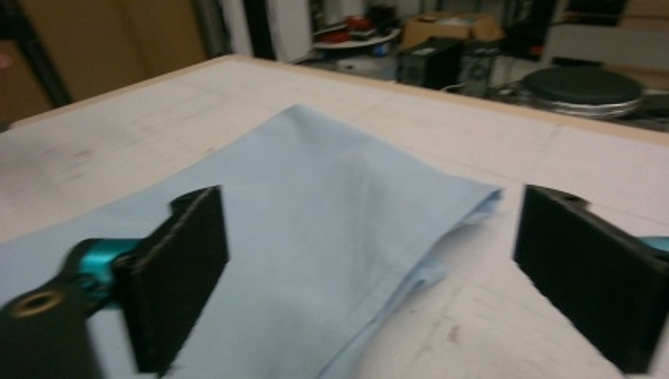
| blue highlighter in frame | No |
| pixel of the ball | Not found |
